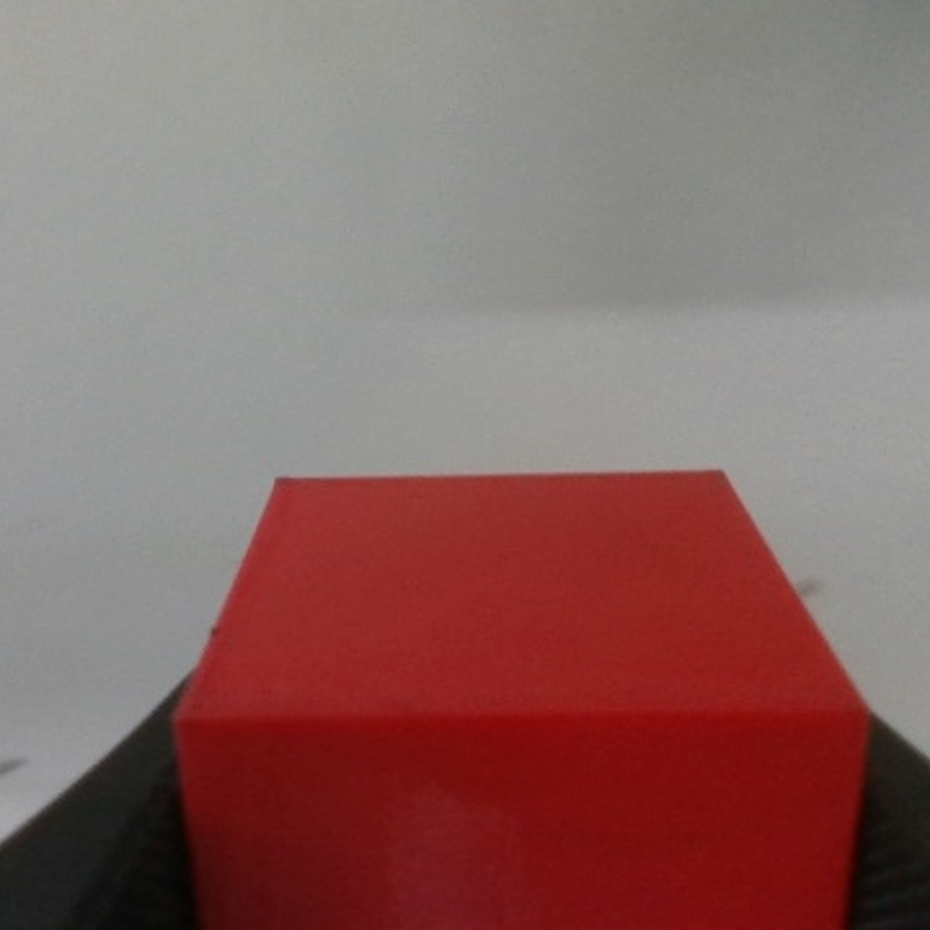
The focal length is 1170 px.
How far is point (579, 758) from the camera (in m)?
0.09
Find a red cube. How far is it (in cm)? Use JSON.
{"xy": [523, 696], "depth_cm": 9.0}
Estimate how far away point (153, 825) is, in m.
0.09
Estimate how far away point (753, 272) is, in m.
0.19
